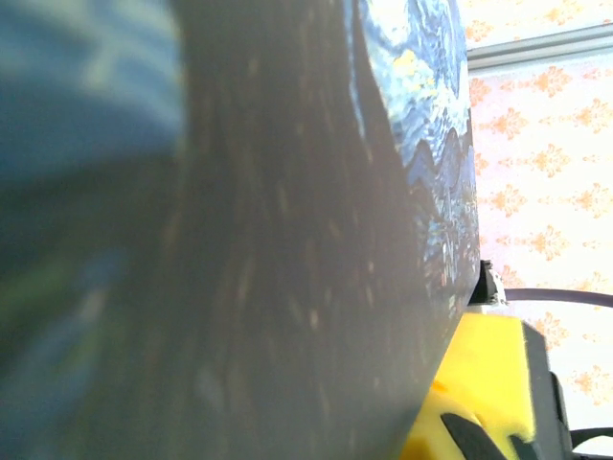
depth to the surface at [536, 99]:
65.8 centimetres
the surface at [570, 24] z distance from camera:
61.2 centimetres
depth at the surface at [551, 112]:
64.5 centimetres
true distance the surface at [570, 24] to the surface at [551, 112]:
13.8 centimetres
